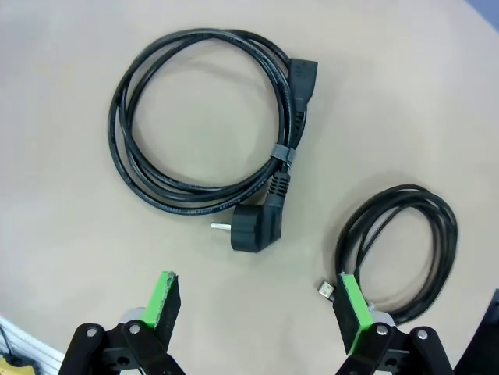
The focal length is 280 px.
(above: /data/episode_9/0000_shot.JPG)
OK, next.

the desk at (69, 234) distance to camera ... 22.2 cm
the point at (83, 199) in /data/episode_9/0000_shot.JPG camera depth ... 22.0 cm
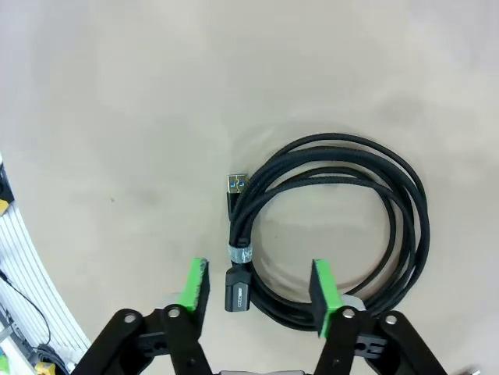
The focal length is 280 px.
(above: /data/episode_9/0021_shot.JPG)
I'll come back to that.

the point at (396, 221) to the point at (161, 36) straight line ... 21.5 cm
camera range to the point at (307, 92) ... 17.2 cm
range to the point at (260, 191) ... 18.6 cm
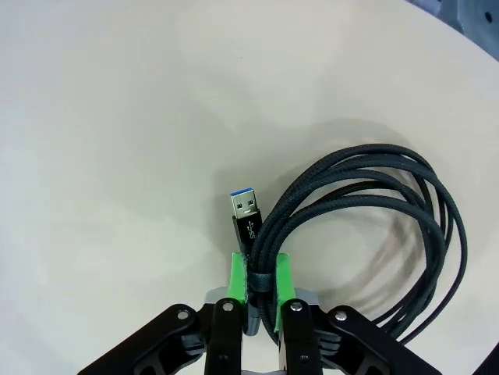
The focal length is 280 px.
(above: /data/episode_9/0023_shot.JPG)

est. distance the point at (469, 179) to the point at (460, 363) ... 23.9 cm
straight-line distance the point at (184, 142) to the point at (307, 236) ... 9.2 cm
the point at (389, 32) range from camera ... 12.9 cm
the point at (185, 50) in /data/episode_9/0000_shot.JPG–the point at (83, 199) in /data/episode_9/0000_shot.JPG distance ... 15.7 cm
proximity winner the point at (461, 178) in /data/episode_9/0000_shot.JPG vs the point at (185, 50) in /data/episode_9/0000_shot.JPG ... the point at (185, 50) in /data/episode_9/0000_shot.JPG
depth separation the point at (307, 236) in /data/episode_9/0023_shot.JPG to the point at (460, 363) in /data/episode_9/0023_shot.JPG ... 5.0 cm
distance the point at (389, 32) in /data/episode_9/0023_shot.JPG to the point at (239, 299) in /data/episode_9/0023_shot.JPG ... 16.0 cm
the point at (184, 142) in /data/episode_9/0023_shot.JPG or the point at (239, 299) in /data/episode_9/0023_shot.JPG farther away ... the point at (184, 142) in /data/episode_9/0023_shot.JPG
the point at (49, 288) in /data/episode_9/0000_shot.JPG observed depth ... 22.6 cm
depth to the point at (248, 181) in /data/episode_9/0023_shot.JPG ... 15.8 cm
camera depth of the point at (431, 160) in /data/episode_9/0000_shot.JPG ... 24.5 cm
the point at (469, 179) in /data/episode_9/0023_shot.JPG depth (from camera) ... 15.4 cm
